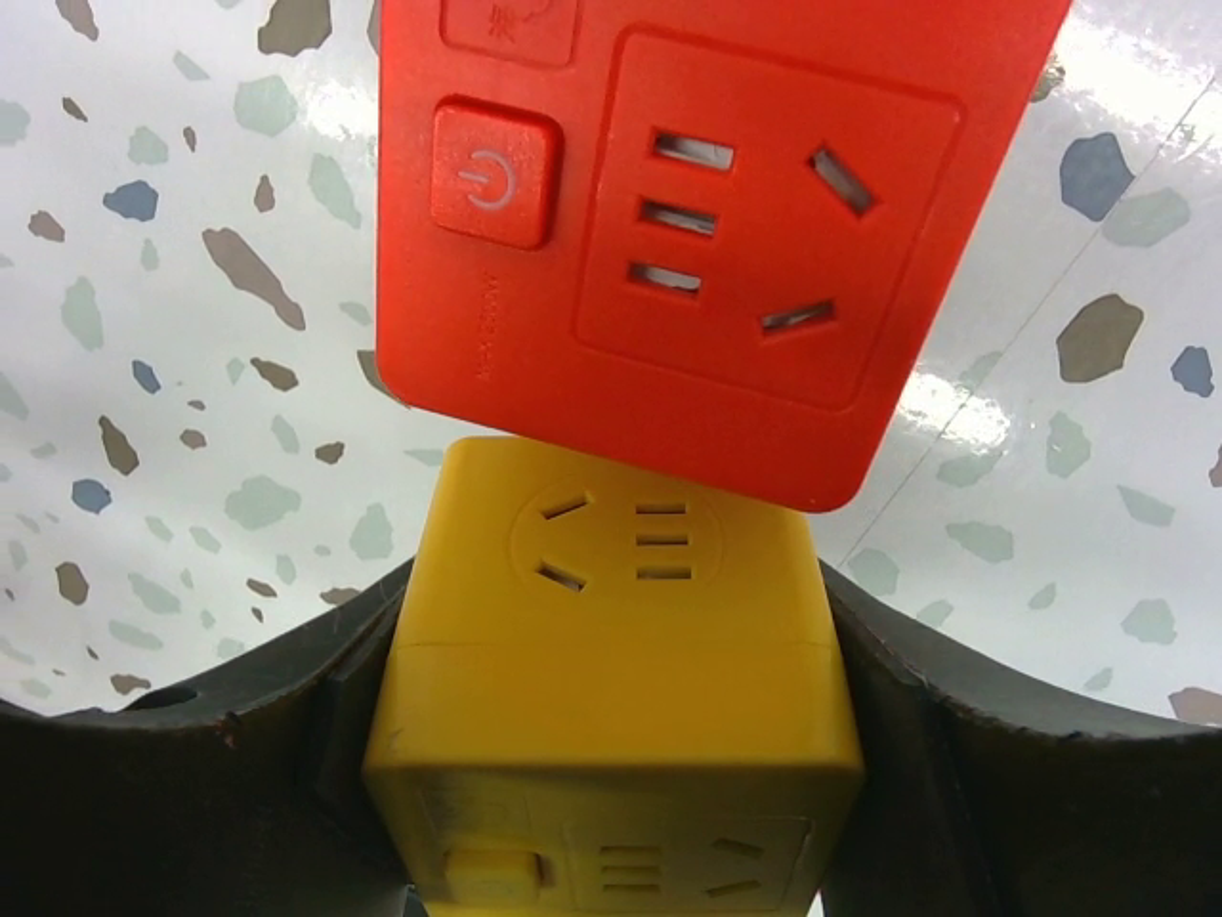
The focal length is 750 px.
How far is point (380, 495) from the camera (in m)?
0.211
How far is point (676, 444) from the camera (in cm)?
8.6
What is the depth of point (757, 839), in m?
0.095
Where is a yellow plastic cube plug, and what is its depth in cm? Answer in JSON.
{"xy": [611, 765], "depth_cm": 8.5}
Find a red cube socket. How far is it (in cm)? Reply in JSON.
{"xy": [707, 230], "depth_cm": 7.6}
